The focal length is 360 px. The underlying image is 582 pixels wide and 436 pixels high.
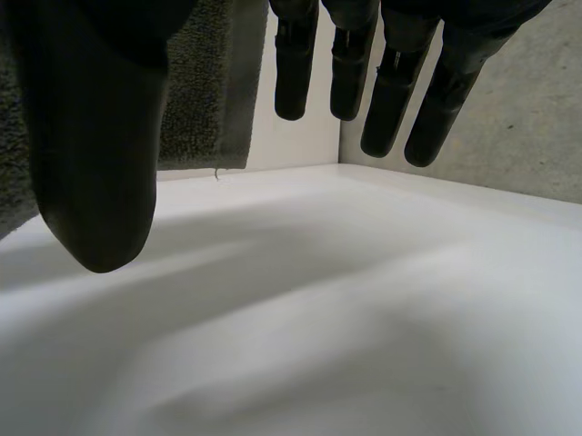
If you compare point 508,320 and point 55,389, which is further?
point 508,320

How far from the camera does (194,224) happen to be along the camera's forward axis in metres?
0.37

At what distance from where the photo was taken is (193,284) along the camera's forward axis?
0.24 m

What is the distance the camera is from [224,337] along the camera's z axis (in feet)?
0.61

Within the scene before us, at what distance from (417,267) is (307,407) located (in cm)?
16.6

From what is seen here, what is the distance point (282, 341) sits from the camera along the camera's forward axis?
7.25 inches

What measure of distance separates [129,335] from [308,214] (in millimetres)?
261

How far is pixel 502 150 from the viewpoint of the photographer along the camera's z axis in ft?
1.85

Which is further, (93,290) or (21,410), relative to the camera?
(93,290)

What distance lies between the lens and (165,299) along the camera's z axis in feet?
0.73

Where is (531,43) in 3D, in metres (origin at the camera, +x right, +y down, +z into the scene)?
(0.351, -0.248, 0.511)

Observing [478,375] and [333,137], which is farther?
[333,137]

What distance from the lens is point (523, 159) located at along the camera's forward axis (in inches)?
21.38

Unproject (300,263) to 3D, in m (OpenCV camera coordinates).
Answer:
(0.010, 0.038, 0.280)

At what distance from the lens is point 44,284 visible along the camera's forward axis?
238 millimetres

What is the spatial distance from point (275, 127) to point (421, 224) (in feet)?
1.37

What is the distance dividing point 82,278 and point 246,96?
0.17 metres
